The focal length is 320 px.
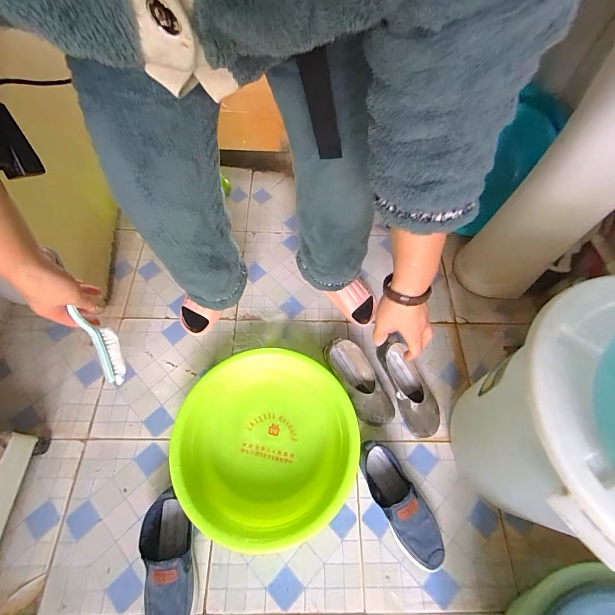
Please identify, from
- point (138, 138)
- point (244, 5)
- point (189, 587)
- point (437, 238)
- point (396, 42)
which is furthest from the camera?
point (189, 587)

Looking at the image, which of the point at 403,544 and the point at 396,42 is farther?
the point at 403,544

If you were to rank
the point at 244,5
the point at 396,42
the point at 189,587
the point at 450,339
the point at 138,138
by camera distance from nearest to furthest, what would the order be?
the point at 244,5, the point at 396,42, the point at 138,138, the point at 189,587, the point at 450,339

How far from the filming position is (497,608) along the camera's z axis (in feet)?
2.007

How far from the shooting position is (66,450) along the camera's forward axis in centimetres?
70.3

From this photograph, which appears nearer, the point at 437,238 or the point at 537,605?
the point at 437,238

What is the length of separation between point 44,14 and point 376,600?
2.907ft

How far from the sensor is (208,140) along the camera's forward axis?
1.589ft

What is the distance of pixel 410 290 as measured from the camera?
0.390 m

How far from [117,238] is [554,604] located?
1.281m

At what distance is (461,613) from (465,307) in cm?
66.1

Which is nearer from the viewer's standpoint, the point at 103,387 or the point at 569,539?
the point at 569,539

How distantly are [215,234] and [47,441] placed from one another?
58.8 centimetres

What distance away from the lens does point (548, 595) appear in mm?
585

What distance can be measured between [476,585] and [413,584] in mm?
124

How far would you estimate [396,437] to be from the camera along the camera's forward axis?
0.754m

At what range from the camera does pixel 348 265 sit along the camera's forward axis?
0.688m

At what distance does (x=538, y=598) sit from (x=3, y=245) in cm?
98.9

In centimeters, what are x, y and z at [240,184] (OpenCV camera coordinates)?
(-22.4, -41.1, 107.8)

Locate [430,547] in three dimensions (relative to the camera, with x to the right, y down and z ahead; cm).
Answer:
(23.6, 45.9, 61.9)

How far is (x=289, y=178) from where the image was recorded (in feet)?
3.605

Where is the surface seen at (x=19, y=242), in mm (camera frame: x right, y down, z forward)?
(-318, -71, 358)

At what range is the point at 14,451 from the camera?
626 mm
